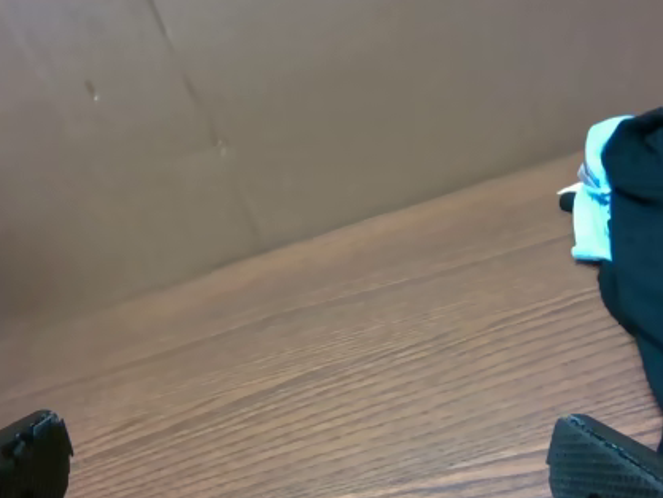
[request] How far from the camera would you say the surface at (466,414) is? (Unit: centimetres) Just the number.
[reply] 32.8
[request] which is deeper the surface at (83,288) or the surface at (363,484)
[reply] surface at (83,288)
[request] Between the surface at (627,113) and the surface at (492,341), what's closest to the camera?
[reply] surface at (492,341)
[request] Where along the depth axis is the surface at (352,404), counting from the camera? (Unit: centimetres) Just the number.
[reply] 36.7
[request] From this vantage point, how far off is the surface at (329,194)? (Unit: centimetres) Just the number.
[reply] 62.6
[request] Please give distance of the surface at (363,484) from the surface at (466,414). (Unit: centimetres) Just the number.
[reply] 7.9
[request] What is the direct line distance between the surface at (329,194) and the surface at (83,288)? (Unit: centimetres) Just the number.
[reply] 34.5
